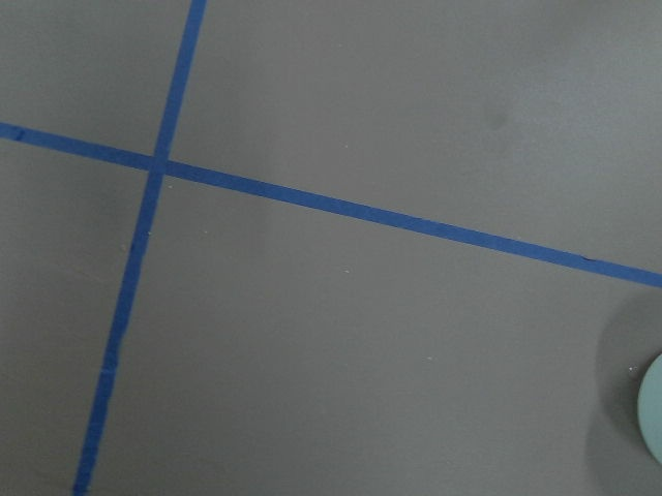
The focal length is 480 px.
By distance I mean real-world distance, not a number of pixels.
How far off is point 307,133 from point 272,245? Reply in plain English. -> The straight-line distance between point 272,245 and point 307,133 is 80 millimeters.
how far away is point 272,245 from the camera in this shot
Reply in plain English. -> Point 272,245 sits 322 millimeters from the camera.
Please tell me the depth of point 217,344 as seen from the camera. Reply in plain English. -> From the lens, point 217,344 is about 314 millimeters away.
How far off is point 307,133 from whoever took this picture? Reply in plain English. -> The distance from the camera to point 307,133 is 329 millimeters.
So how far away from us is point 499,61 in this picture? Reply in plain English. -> From the viewpoint of this photo, point 499,61 is 345 millimeters away.
